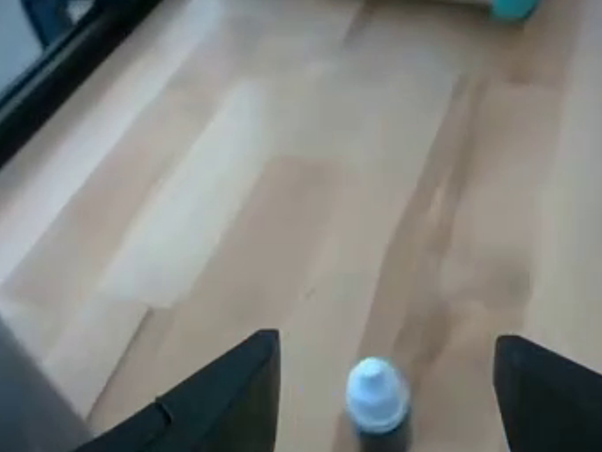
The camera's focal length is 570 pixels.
Q1. Would you say the spot at [73, 131] is behind the tiny white-capped bottle at [378, 410], depth-wise, from the camera's view? (yes/no)
A1. Yes.

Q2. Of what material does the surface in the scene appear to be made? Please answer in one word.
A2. Wood

Q3. What distance separates the spot at [92, 343] from the camera (cm)?
A3. 23.2

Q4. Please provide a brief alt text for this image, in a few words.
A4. Robot gripper above a pale-capped object

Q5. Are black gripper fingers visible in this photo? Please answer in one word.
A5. Yes

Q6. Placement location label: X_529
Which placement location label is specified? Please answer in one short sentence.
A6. The specified placement location label is X_529.

